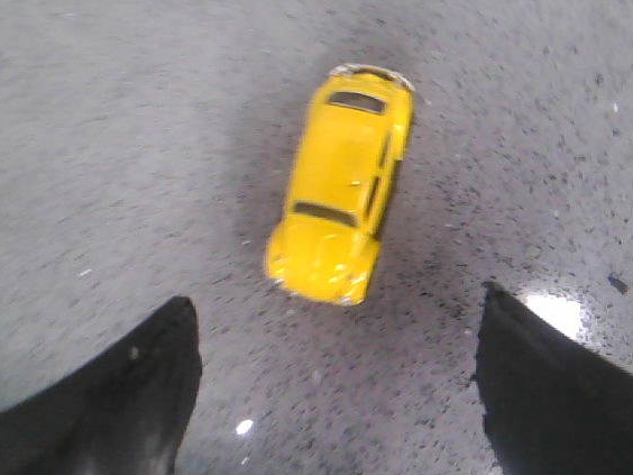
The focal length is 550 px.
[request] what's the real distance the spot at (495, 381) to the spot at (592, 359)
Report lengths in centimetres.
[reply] Somewhere around 2.4 centimeters.
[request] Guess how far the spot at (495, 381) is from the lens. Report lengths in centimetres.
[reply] It's 10.6 centimeters away.
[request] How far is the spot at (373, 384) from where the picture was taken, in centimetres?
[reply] 24.7 centimeters from the camera.
